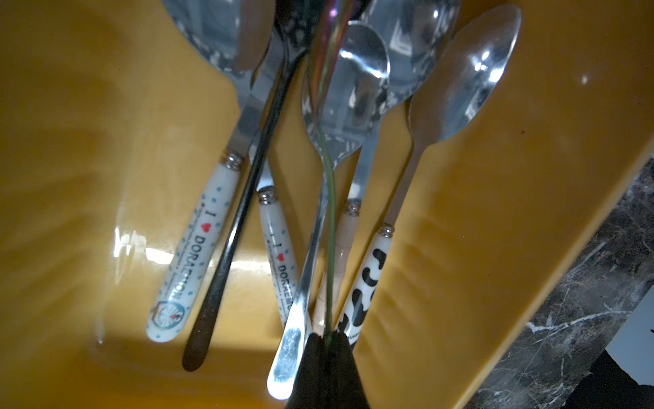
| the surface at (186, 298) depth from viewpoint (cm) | 10.1 |
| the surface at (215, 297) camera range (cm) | 11.4 |
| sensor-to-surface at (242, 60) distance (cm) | 8.0 |
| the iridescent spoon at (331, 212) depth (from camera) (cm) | 10.2 |
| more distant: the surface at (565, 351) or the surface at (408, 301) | surface at (565, 351) |
